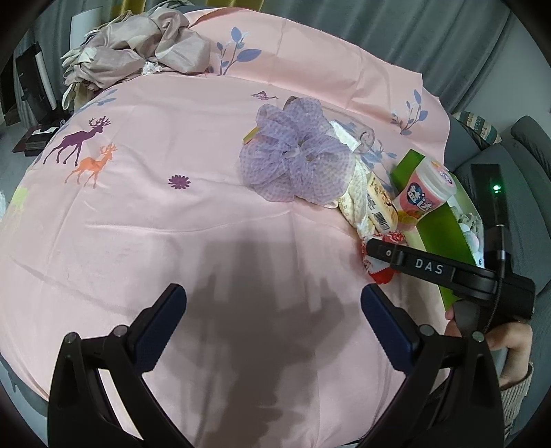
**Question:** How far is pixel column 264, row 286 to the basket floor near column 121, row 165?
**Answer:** No basket floor in this image

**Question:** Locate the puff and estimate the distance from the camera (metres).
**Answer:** column 293, row 161, 0.199 meters

